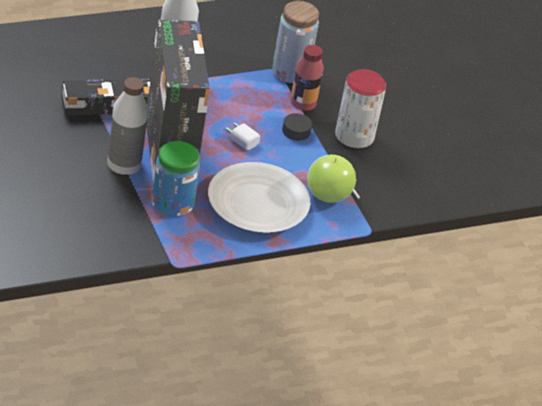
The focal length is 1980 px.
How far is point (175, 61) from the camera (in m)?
3.059
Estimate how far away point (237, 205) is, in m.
3.138
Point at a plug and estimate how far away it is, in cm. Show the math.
Location: (244, 136)
Opposite edges: (234, 128), (255, 145)
Span in the image = sqrt((255 - 234)^2 + (145 - 128)^2) = 27 px
Real span: about 4.4 cm
Distance from the camera = focal length * real span / span in the image = 1980 * 4.4 / 27 = 322.7 cm
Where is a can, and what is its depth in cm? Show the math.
Location: (360, 108)
Opposite edges: (351, 147), (368, 70)
Span in the image = sqrt((368 - 351)^2 + (147 - 70)^2) = 79 px
Real span: about 13.3 cm
Distance from the camera = focal length * real span / span in the image = 1980 * 13.3 / 79 = 333.3 cm
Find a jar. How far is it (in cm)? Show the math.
Location: (294, 38)
Opposite edges: (277, 38), (308, 44)
Span in the image = sqrt((308 - 277)^2 + (44 - 38)^2) = 32 px
Real span: about 5.4 cm
Distance from the camera = focal length * real span / span in the image = 1980 * 5.4 / 32 = 334.1 cm
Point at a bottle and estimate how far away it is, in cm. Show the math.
Location: (307, 79)
Opposite edges: (295, 75), (320, 80)
Span in the image = sqrt((320 - 295)^2 + (80 - 75)^2) = 25 px
Real span: about 4.4 cm
Distance from the camera = focal length * real span / span in the image = 1980 * 4.4 / 25 = 348.5 cm
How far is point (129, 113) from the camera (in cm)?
308.0
